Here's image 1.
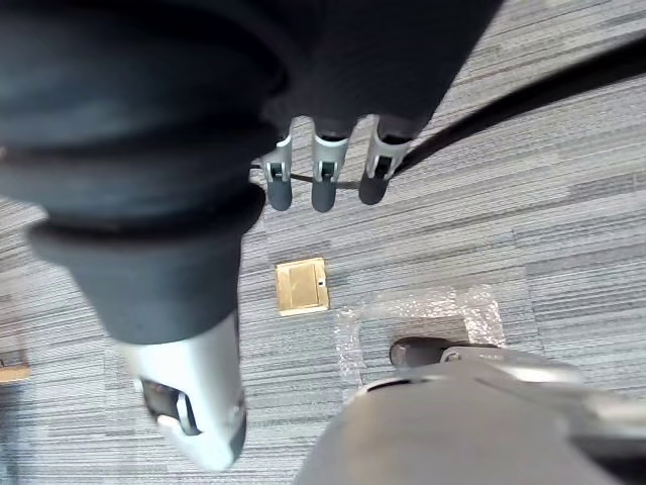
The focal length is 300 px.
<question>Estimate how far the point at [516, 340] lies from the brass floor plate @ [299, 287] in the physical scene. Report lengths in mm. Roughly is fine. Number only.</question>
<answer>418</answer>
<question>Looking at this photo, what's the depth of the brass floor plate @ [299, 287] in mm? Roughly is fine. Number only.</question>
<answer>676</answer>
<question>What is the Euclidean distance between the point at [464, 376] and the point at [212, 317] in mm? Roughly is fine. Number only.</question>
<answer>179</answer>
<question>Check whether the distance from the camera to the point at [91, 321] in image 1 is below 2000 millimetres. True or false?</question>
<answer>True.</answer>
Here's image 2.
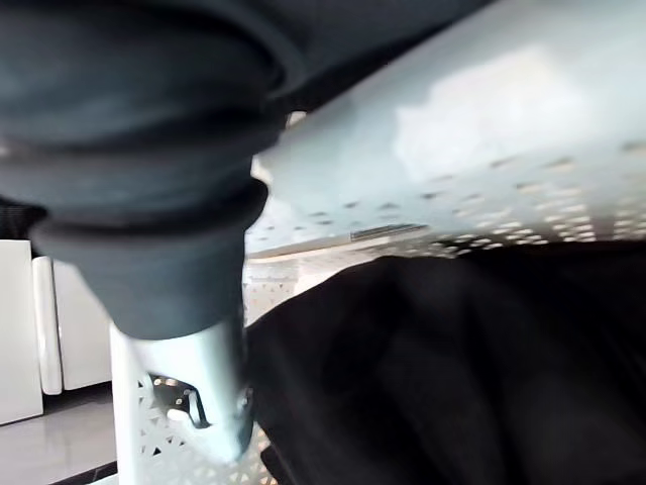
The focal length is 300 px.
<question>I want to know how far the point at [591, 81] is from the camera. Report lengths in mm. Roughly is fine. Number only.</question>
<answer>38</answer>
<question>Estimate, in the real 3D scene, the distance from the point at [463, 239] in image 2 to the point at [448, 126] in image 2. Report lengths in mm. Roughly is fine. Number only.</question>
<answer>51</answer>
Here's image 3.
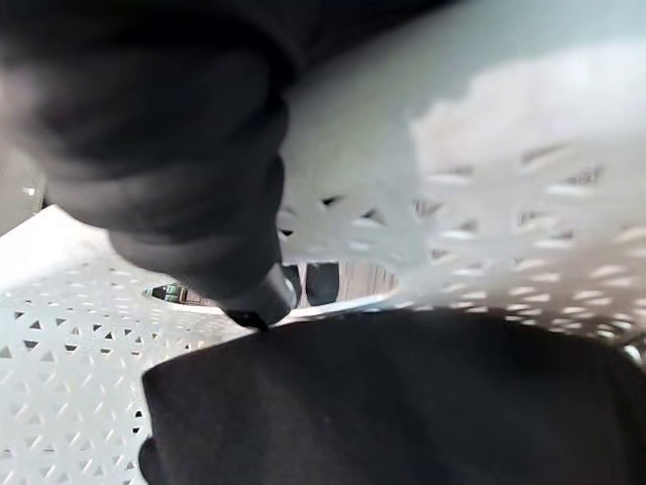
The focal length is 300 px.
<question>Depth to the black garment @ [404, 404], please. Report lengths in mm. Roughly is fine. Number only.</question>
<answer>109</answer>
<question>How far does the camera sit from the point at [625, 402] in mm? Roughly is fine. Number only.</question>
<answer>110</answer>
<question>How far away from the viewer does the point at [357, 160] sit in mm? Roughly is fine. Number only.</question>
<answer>61</answer>
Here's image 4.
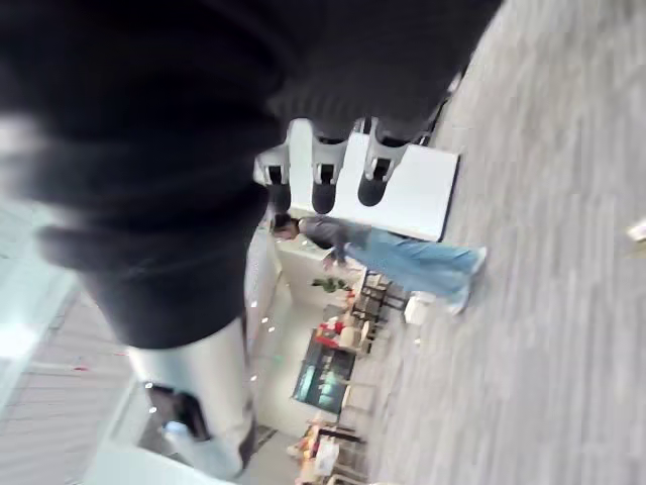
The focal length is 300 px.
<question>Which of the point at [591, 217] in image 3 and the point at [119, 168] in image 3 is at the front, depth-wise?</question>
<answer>point at [119, 168] in image 3</answer>
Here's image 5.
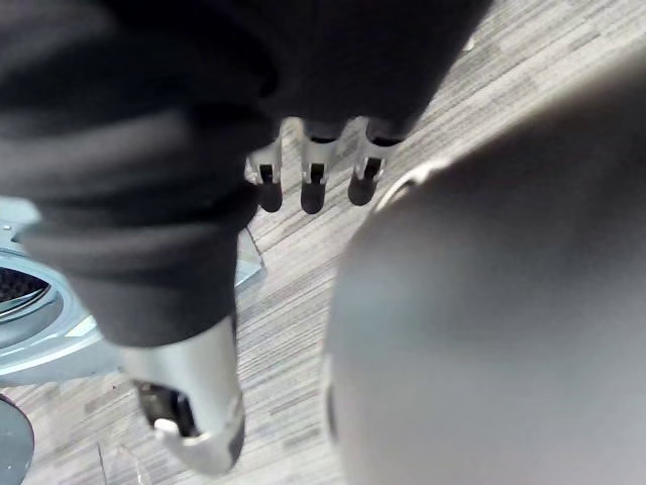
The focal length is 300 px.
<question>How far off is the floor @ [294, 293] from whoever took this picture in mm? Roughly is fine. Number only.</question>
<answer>665</answer>
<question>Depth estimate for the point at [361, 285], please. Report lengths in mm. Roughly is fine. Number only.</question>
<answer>109</answer>
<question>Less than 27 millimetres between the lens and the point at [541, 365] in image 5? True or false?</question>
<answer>False.</answer>
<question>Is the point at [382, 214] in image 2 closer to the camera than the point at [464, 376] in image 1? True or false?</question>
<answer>True.</answer>
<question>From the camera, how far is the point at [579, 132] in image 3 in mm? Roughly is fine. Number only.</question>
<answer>53</answer>
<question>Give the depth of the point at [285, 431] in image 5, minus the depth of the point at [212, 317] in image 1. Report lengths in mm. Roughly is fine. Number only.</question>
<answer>550</answer>
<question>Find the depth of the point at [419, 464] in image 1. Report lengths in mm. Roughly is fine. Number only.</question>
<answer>105</answer>
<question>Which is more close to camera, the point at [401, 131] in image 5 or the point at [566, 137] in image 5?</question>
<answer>point at [566, 137] in image 5</answer>
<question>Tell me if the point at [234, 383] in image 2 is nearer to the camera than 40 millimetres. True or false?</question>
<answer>False.</answer>
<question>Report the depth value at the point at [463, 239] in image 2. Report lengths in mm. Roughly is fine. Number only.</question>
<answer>92</answer>
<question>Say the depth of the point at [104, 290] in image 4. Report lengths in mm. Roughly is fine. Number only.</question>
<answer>63</answer>
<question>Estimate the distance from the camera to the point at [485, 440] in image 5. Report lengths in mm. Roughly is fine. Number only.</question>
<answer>63</answer>
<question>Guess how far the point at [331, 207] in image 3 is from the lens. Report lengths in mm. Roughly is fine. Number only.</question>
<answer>75</answer>
